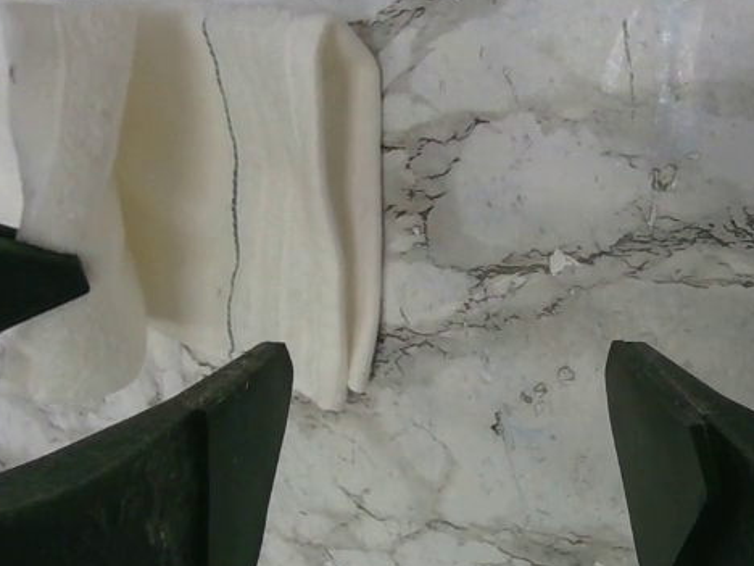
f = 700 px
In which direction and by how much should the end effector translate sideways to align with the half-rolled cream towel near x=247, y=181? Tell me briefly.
Close to 8.8cm to the left.

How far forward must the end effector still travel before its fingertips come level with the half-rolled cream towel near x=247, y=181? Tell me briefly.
Approx. 12.9cm.

